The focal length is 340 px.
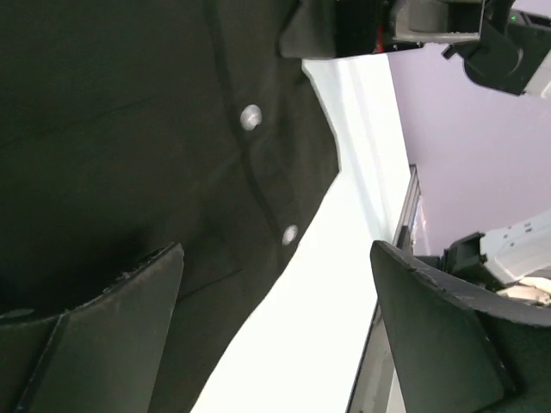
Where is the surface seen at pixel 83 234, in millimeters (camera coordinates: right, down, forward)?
(-74, 11, 125)

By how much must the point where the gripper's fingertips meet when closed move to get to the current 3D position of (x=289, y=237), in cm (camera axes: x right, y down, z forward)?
(1.0, 0.6, 10.3)

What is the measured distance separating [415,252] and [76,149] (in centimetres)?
71.0

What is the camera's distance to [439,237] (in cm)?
86.5

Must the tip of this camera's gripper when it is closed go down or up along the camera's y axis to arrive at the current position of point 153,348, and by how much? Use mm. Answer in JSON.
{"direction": "down", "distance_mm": 32}

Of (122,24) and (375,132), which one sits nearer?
(122,24)

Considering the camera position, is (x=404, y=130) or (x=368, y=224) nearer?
(x=368, y=224)

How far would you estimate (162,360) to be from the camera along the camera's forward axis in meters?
0.150

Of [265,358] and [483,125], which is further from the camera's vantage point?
[483,125]

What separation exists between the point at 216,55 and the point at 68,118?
9.2 centimetres

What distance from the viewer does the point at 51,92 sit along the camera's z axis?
0.382ft

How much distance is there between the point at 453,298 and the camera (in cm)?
8.2

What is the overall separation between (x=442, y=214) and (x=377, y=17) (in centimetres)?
66.4

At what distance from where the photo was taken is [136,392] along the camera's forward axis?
0.331ft

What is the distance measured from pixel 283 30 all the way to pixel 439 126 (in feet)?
1.911

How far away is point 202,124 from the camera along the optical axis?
0.180 metres

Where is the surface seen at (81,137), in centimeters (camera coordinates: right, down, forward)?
(-7.5, -2.6, 12.5)

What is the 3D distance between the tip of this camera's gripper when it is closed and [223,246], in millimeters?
51

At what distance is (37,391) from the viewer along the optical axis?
6.3 centimetres

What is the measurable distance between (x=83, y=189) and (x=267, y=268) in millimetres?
131

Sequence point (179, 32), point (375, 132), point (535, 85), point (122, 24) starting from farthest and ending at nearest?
point (375, 132) → point (535, 85) → point (179, 32) → point (122, 24)

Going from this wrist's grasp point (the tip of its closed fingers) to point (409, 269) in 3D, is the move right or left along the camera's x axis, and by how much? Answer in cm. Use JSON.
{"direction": "right", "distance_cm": 4.3}

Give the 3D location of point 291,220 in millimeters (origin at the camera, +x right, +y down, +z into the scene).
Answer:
(9, 11, 249)

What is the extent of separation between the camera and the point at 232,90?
197mm

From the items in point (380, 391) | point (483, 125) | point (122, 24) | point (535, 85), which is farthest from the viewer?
point (483, 125)

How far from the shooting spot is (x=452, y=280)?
0.096 meters

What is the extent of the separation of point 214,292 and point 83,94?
4.46 inches
